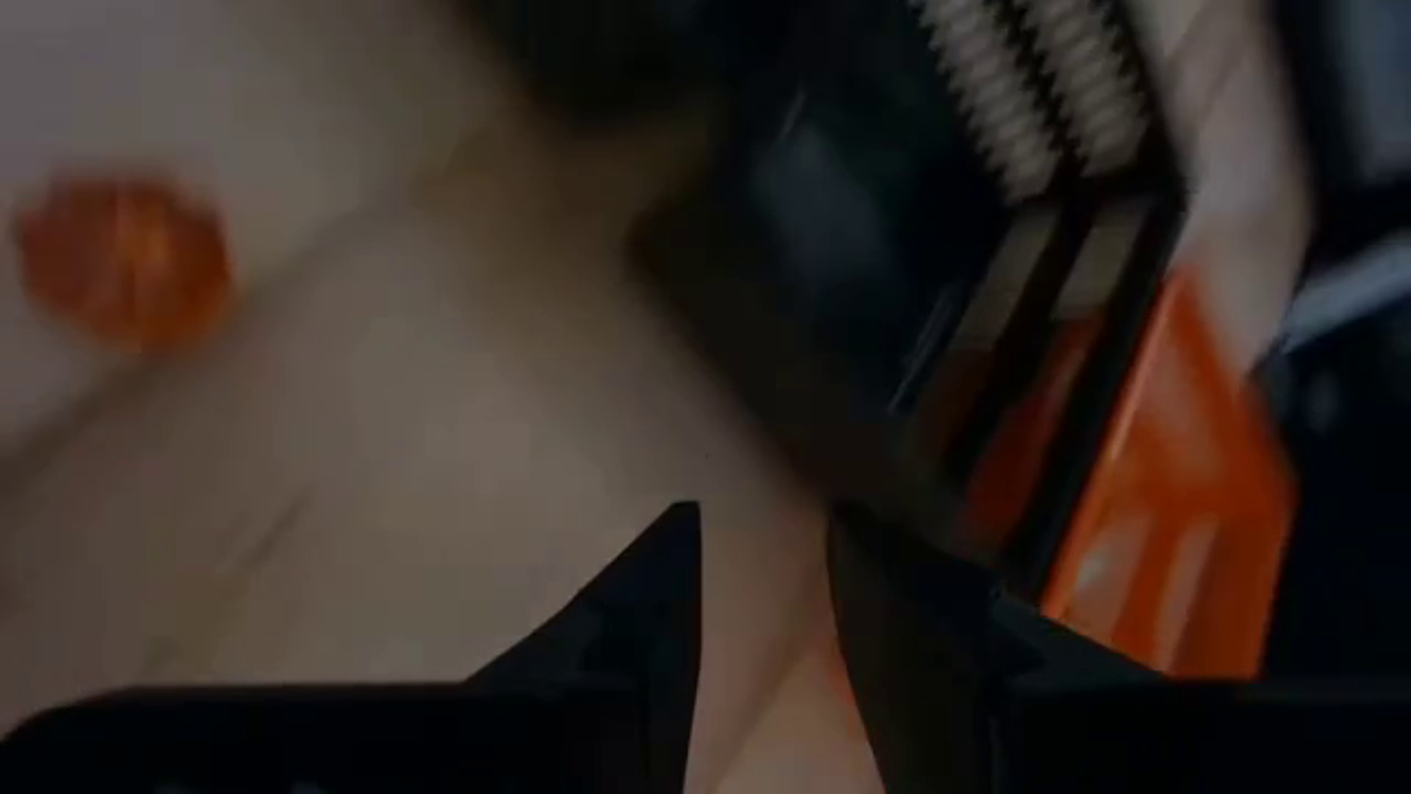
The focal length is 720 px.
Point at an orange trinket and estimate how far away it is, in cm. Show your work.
Pixel: (122, 252)
Opposite edges: (123, 177), (123, 351)
Span in the image = 351 - 177 = 174 px
Real span ≈ 2.4 cm
Depth = focal length × real span / span in the image = 720 × 2.4 / 174 = 9.9 cm
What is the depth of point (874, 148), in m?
0.205
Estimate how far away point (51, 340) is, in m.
0.097
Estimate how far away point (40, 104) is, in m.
0.097
